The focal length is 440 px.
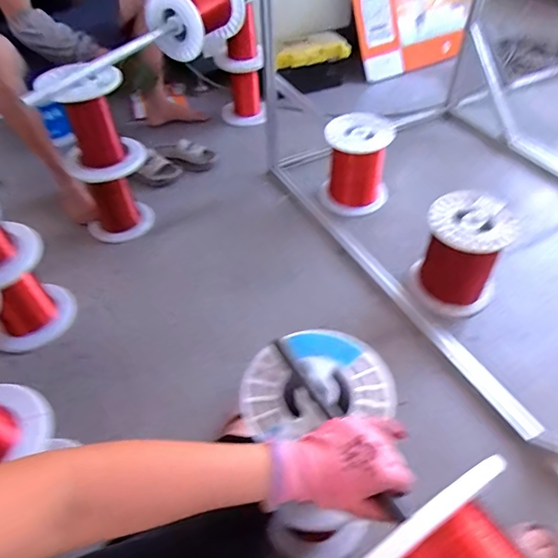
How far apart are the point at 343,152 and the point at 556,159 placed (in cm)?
80.1

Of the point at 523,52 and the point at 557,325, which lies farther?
the point at 523,52

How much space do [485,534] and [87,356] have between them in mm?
951

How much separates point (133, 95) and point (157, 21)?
19.12 inches

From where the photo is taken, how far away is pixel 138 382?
1.039 meters

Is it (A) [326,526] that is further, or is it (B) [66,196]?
(B) [66,196]

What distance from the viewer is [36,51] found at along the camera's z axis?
4.658 ft

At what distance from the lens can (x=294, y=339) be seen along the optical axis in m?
0.558

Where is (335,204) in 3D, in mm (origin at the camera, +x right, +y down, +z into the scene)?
(186, -247, 1456)

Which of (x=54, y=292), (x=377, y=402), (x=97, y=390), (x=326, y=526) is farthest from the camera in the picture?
(x=54, y=292)

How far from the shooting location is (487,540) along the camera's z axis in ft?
1.161

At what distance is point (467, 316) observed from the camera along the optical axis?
111.6 cm

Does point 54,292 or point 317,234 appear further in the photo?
point 317,234

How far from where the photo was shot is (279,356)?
54.9 centimetres

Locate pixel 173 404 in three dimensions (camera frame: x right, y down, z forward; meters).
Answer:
(-0.245, 0.291, 1.022)

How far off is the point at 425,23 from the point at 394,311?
5.121 feet

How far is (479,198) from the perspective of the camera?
1.044 m

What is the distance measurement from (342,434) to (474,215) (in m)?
0.776

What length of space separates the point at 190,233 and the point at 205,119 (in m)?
0.614

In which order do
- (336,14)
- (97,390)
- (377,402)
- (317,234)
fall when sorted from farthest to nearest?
(336,14) → (317,234) → (97,390) → (377,402)

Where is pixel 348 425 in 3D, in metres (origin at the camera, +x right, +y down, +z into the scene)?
(0.069, 0.147, 0.441)

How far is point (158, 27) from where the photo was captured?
46.95 inches

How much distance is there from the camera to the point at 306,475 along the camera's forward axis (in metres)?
0.412
